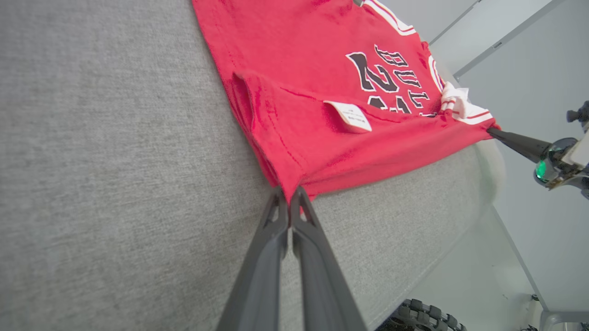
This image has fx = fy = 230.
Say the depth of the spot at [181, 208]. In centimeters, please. 10.5 centimeters
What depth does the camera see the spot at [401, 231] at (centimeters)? 19.2 centimeters
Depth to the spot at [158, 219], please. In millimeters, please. 99 millimeters
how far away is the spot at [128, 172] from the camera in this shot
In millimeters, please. 97 millimeters
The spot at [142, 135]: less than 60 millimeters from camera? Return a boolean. false
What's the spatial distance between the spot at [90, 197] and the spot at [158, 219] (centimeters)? 2.7 centimeters
